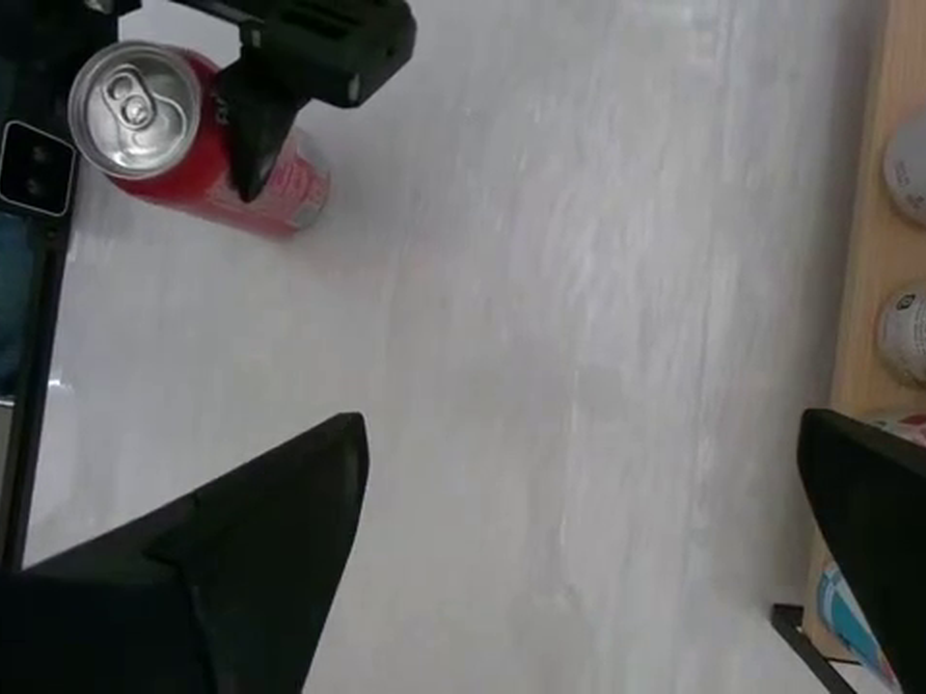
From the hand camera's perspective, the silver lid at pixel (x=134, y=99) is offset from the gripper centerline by 2.4 in up.
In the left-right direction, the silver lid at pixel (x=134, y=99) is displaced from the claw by 6.2 in to the left.
